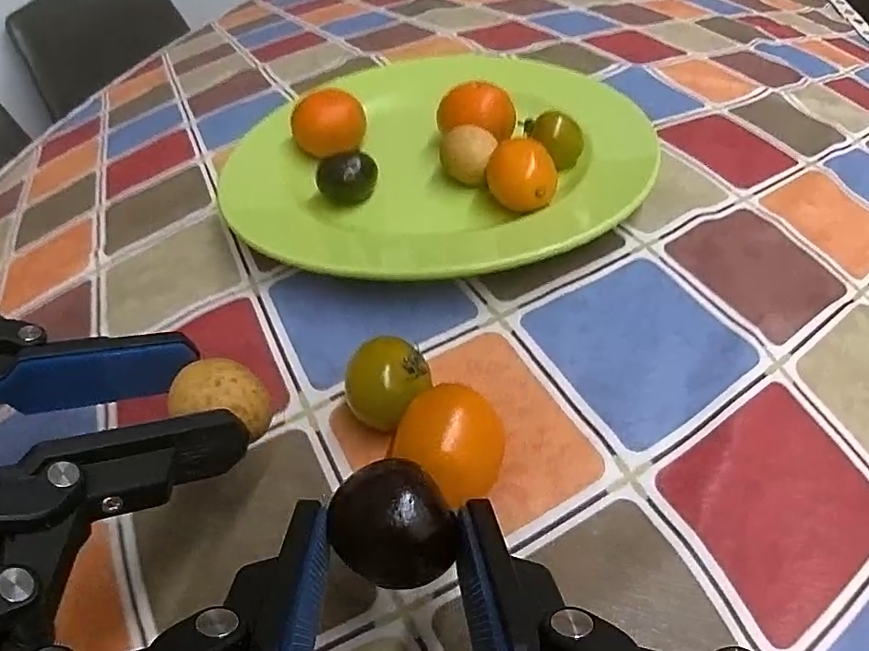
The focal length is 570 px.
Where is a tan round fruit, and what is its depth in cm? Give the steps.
Location: (220, 393)
Edges: (173, 379), (272, 407)
Apparent size = sqrt((272 - 173)^2 + (407 - 379)^2) = 103 px
Actual size ≈ 2.7 cm
Depth = focal length * actual size / apparent size = 570 * 2.7 / 103 = 14.9 cm
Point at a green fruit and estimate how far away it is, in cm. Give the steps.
Location: (386, 381)
Edges: (354, 415), (413, 344)
Apparent size = sqrt((413 - 354)^2 + (415 - 344)^2) = 92 px
Actual size ≈ 2.8 cm
Depth = focal length * actual size / apparent size = 570 * 2.8 / 92 = 17.3 cm
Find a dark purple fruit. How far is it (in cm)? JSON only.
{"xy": [395, 525], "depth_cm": 10.9}
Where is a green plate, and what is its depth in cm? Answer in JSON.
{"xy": [614, 188], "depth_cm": 21.9}
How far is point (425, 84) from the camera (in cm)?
32.4
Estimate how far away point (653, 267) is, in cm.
21.0
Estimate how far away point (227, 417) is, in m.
0.13
